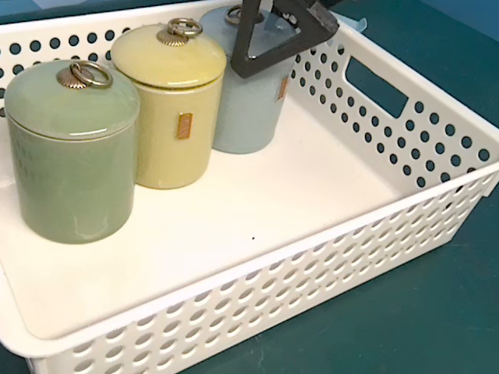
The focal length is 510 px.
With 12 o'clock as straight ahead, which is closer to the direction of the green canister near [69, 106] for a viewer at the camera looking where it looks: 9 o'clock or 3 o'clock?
9 o'clock
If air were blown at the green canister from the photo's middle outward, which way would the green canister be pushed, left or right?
Left
